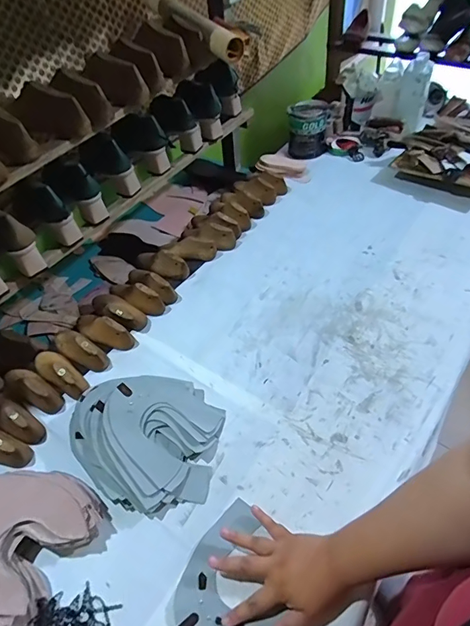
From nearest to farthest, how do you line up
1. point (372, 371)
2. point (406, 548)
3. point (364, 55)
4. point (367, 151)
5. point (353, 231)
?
point (406, 548), point (372, 371), point (353, 231), point (367, 151), point (364, 55)

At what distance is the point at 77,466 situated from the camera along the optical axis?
68.3cm

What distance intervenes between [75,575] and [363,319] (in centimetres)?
65.1

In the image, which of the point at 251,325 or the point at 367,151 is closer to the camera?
the point at 251,325

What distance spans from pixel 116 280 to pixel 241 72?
1133mm

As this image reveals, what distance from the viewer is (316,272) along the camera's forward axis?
931 mm

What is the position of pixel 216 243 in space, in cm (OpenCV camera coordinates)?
(-4.2, -16.2, 96.7)

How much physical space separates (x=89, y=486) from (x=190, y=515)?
17.1 centimetres

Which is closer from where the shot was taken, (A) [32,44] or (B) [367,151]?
(A) [32,44]

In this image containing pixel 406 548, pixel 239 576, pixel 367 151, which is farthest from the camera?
pixel 367 151

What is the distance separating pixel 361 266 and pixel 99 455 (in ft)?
2.142

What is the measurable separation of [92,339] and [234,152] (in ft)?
3.033

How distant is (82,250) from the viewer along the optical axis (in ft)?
4.241

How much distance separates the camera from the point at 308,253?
973mm

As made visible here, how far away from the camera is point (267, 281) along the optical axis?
3.069 ft

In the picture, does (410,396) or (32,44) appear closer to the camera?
(410,396)

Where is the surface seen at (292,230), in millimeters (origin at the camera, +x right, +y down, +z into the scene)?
(143, -206, 1042)

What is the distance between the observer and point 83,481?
0.661 m

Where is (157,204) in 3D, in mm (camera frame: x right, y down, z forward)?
(-262, -368, 1419)

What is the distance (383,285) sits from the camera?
0.897 m

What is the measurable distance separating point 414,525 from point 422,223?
0.765 m

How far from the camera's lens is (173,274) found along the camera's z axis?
94.9 cm

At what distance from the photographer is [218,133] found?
1.175 m
